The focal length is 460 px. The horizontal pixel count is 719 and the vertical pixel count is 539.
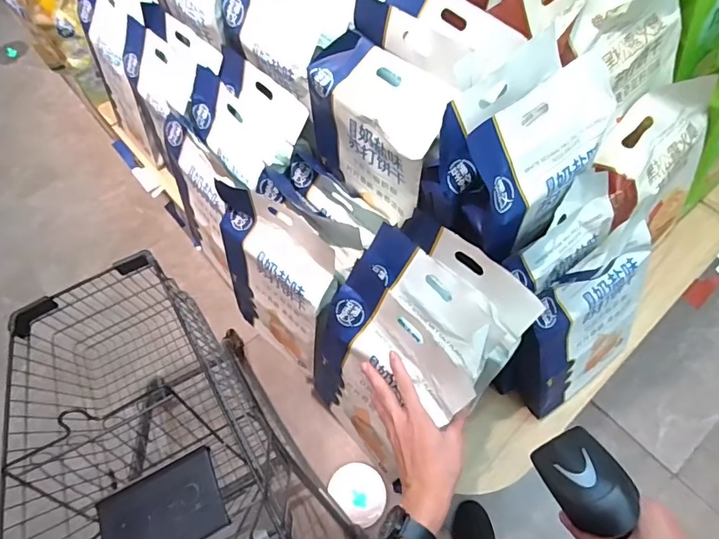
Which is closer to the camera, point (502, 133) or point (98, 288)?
point (502, 133)

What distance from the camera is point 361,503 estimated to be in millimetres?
1332

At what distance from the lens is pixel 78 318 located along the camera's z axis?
41.83 inches

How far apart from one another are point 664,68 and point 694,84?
0.049 m

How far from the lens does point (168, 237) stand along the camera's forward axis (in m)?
1.738

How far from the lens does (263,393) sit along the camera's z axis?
1.567m

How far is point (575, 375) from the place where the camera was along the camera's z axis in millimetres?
735

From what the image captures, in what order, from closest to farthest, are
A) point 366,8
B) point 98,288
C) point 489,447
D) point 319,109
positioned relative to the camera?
1. point 366,8
2. point 319,109
3. point 489,447
4. point 98,288

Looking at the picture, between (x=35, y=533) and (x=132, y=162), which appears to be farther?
(x=132, y=162)

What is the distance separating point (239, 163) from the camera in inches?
29.30

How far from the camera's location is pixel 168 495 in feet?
2.735

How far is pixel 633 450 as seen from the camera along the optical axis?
1.393m

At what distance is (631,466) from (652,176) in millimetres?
1094

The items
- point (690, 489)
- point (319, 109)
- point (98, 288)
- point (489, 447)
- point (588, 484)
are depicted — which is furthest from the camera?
point (690, 489)

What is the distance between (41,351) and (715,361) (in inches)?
75.71

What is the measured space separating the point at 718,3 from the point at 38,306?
1.354m

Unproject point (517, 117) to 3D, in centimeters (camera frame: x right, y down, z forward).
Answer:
(17.2, -16.6, 50.4)

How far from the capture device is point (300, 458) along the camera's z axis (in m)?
1.447

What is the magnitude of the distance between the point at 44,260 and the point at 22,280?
0.109m

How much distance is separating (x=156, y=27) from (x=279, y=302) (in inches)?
22.27

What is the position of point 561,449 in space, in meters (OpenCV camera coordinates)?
(0.207, 0.185, 0.473)

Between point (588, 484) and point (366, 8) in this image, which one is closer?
point (588, 484)

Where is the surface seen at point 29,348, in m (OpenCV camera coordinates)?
(-0.694, 0.165, 0.968)
